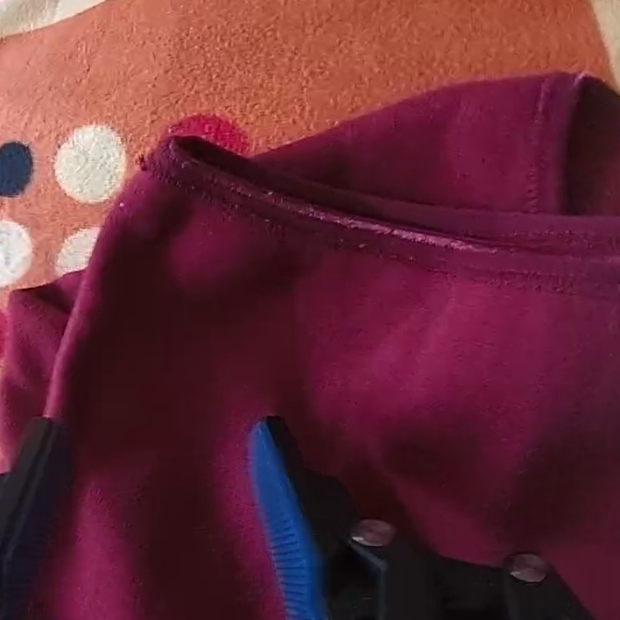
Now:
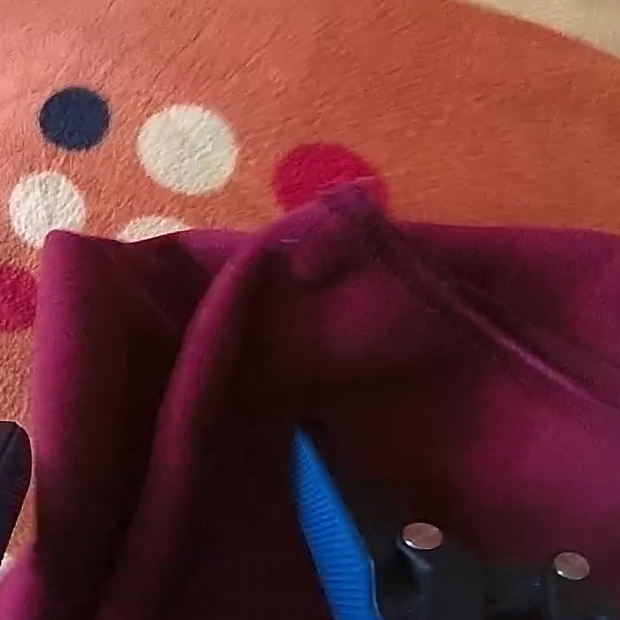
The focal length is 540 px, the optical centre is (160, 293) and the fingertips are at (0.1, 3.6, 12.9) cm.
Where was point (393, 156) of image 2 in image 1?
[246, 105]
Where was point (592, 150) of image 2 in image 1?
[441, 24]
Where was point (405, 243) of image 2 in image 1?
[223, 171]
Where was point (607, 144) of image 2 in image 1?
[456, 14]
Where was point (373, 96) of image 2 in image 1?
[225, 61]
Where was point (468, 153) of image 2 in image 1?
[315, 75]
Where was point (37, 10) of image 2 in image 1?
out of view
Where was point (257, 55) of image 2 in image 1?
[132, 65]
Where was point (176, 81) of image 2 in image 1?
[75, 110]
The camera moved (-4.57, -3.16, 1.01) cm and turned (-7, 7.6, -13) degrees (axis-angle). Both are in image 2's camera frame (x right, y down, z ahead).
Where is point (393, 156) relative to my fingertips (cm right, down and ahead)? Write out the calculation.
In image 1: (246, 105)
Lens distortion: too large to triangulate
Depth ≈ 14.2 cm
Right of the camera ≈ 6.7 cm
Down from the camera ≈ -4.0 cm
From the fingertips = (right, down, depth) - fingertips = (6.7, -4.0, 14.2) - (0.1, 3.6, 12.9) = (6.6, -7.6, 1.3) cm
Would the fingertips close on that exact spot? no
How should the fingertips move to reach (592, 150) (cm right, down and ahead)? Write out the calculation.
In image 1: (441, 24)
Lens distortion: too large to triangulate
Depth ≈ 11.5 cm
Right of the camera ≈ 12.5 cm
Down from the camera ≈ -4.1 cm
From the fingertips = (right, down, depth) - fingertips = (12.5, -4.1, 11.5) - (0.1, 3.6, 12.9) = (12.4, -7.7, -1.4) cm
Would the fingertips close on that exact spot? no
